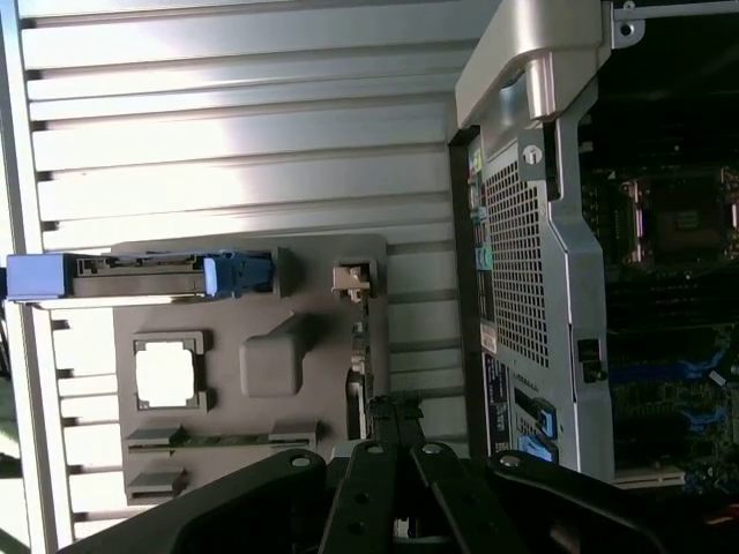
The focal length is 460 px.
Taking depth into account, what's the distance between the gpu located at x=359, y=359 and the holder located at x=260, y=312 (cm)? 11 cm
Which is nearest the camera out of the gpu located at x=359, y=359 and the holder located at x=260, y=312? the gpu
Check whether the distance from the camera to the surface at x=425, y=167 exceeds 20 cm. yes
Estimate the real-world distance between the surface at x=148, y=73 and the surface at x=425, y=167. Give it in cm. 23 cm
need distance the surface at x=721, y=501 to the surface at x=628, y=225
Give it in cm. 22 cm
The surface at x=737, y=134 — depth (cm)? 34 cm
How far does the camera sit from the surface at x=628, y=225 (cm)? 35 cm
